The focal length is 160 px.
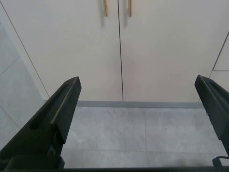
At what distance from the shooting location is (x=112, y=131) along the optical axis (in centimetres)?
88.2

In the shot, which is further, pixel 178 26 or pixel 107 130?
pixel 107 130

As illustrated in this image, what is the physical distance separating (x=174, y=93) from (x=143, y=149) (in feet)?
1.095

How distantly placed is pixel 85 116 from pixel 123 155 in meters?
0.343

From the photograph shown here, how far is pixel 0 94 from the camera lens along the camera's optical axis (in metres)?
0.644

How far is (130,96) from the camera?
2.771 ft

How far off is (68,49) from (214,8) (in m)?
0.566

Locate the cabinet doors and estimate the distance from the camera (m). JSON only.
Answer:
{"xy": [118, 47], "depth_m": 0.638}

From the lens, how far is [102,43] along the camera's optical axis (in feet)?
2.073

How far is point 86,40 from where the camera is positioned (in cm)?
63.3

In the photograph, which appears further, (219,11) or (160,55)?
(160,55)

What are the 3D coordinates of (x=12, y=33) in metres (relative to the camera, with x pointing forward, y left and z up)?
(0.652, 0.407, 0.212)

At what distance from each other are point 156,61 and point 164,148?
450 mm

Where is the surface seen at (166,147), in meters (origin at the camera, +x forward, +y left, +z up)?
(0.774, -0.272, -0.321)

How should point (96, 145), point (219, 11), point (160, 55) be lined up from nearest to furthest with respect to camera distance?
point (219, 11), point (160, 55), point (96, 145)

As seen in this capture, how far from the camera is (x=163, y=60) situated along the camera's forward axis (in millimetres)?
654

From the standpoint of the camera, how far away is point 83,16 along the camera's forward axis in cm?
56.5

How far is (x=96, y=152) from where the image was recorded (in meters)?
0.807
